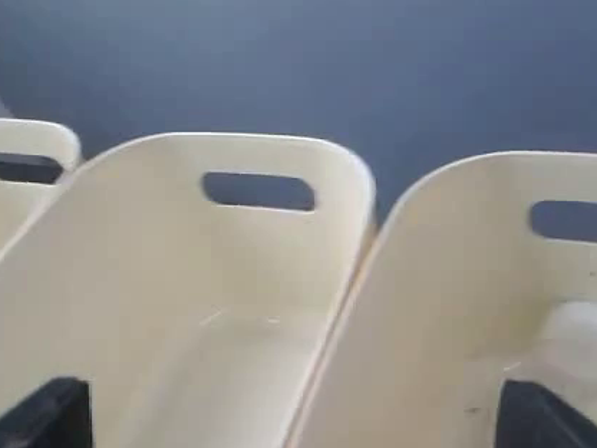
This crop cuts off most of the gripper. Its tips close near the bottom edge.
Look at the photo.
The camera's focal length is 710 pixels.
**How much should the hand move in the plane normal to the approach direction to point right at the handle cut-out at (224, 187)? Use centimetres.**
4.4 left; 5.4 down

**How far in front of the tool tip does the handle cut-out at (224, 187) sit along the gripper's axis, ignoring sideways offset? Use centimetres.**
33.2

